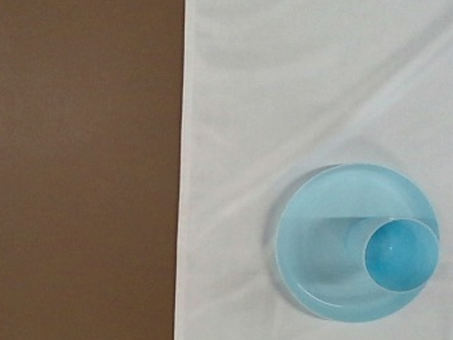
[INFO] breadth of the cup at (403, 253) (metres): 0.10
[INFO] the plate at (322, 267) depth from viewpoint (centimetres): 60
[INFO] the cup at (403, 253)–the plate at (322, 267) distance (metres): 0.09
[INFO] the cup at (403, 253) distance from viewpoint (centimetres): 55
